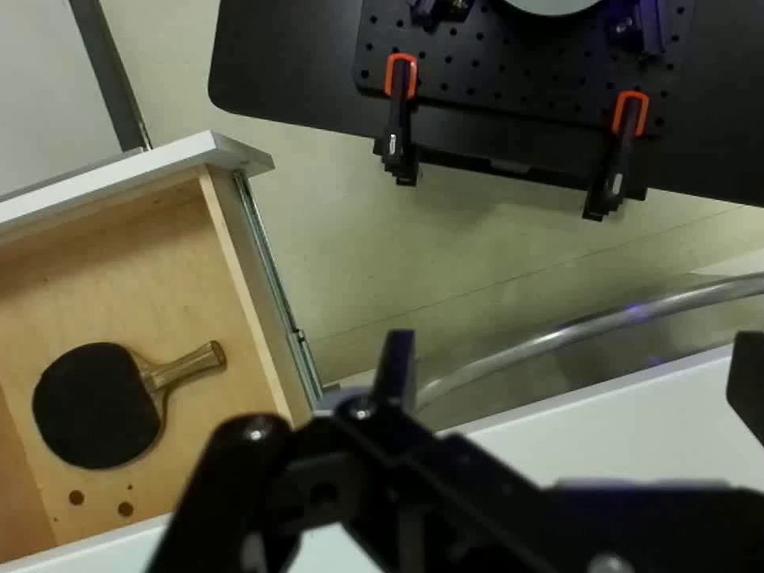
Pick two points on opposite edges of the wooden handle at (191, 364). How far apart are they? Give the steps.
Physical span: about 10.2 cm
Edges: (146, 385), (222, 351)
Apparent span = sqrt((222 - 146)^2 + (385 - 351)^2) = 83 px
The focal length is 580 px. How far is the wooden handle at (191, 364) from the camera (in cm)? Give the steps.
Distance from the camera = focal length * physical span / apparent span = 580 * 10.2 / 83 = 71.3 cm
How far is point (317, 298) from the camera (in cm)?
142.0
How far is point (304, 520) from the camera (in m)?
0.114
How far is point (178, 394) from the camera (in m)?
0.723
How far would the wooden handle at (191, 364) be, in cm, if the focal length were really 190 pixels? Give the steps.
Distance from the camera = focal length * physical span / apparent span = 190 * 10.2 / 83 = 23.3 cm
